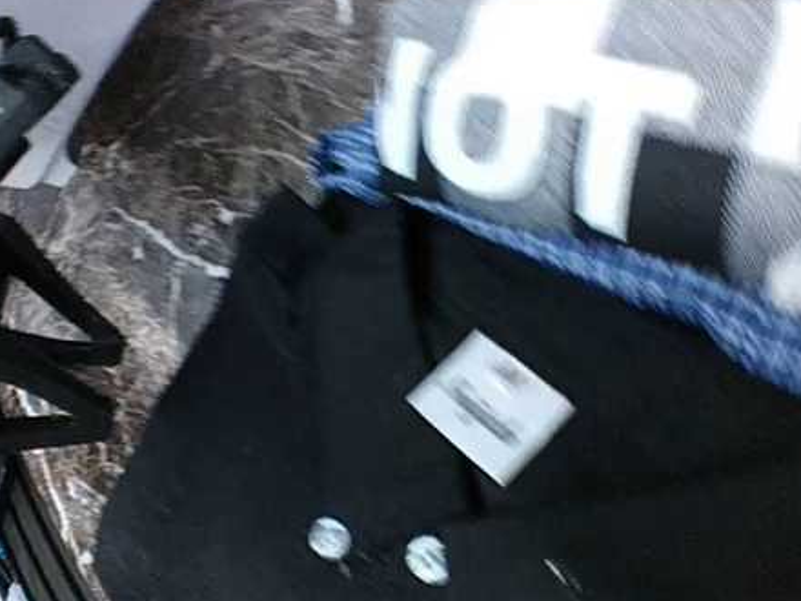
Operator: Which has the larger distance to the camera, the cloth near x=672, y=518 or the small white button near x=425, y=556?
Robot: the small white button
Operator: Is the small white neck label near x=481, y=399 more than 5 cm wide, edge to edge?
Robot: no
